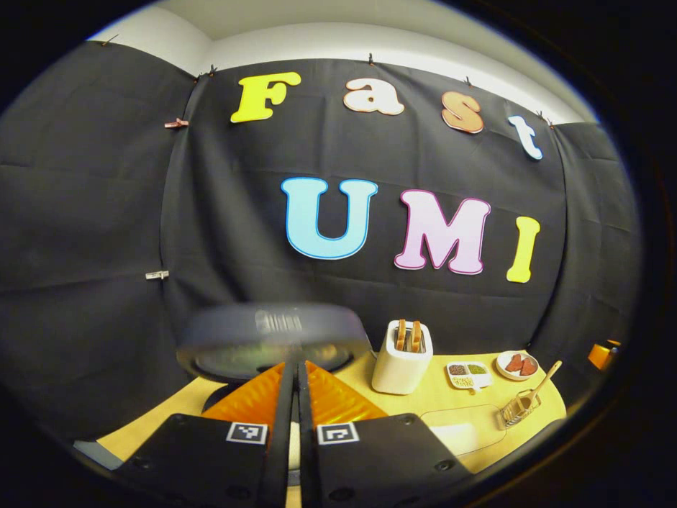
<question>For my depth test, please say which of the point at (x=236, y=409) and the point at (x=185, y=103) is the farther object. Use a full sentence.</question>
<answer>Between the point at (x=236, y=409) and the point at (x=185, y=103), the greater distance from the camera belongs to the point at (x=185, y=103).</answer>
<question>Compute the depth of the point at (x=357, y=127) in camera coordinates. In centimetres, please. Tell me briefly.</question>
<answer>The point at (x=357, y=127) sits 73.0 centimeters from the camera.</answer>
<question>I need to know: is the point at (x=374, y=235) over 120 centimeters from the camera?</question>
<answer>Nope.</answer>
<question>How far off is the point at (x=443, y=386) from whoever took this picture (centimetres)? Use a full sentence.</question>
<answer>From the lens, the point at (x=443, y=386) is about 52.6 centimeters away.</answer>
